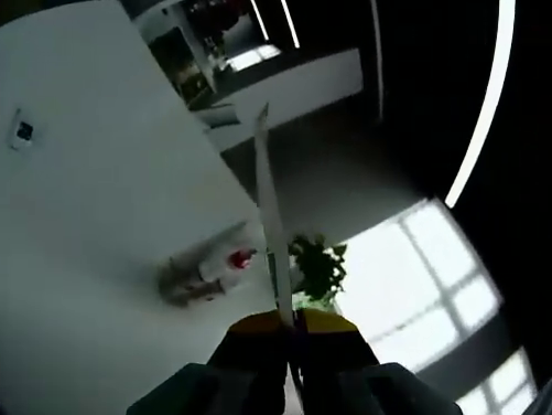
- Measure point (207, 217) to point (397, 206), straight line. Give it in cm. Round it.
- About 262 centimeters
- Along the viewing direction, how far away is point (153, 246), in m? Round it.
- About 0.35 meters
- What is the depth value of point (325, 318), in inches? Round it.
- About 4 inches
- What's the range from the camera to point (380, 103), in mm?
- About 2823 millimeters
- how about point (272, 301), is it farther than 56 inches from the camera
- No
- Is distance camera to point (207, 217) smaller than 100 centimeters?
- Yes
